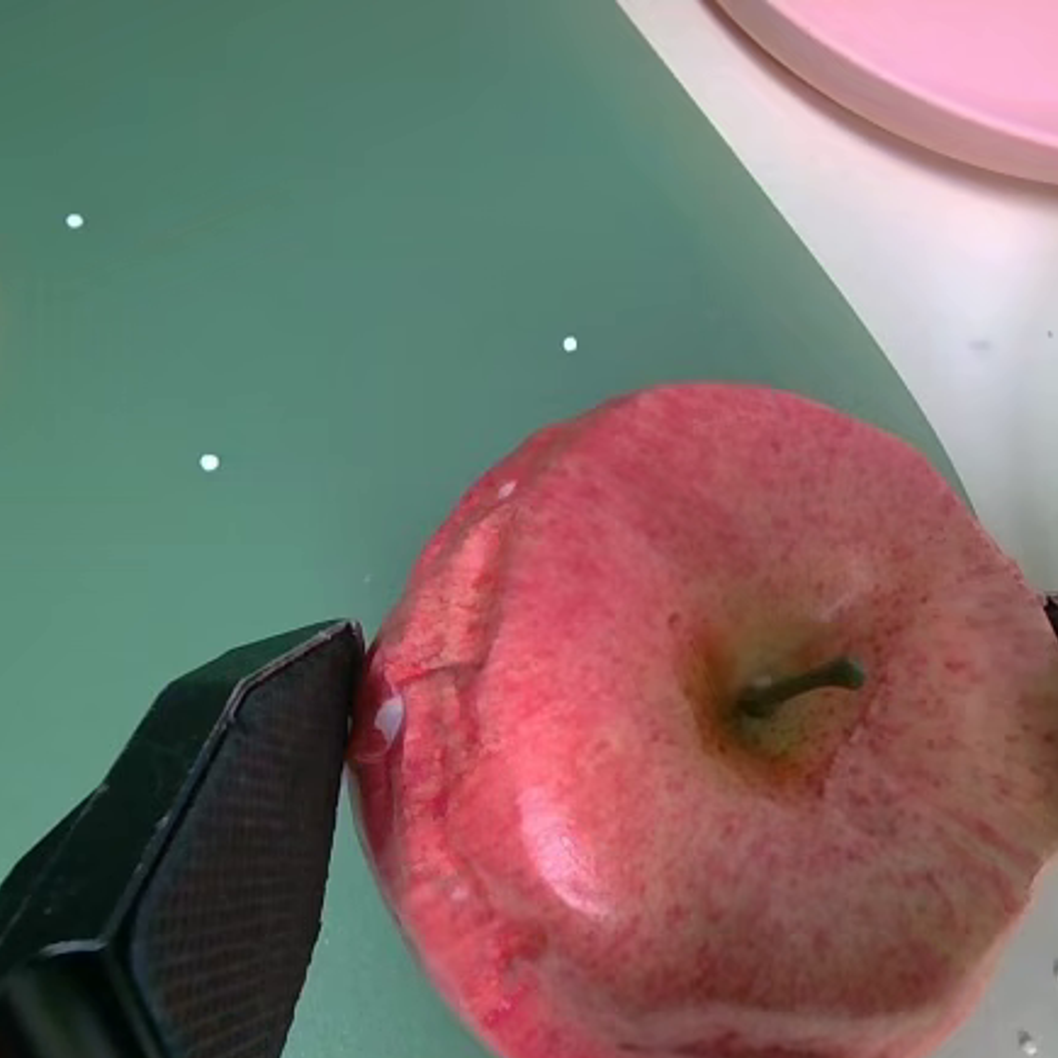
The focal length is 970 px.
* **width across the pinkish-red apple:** 66 mm
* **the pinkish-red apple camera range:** 81 mm
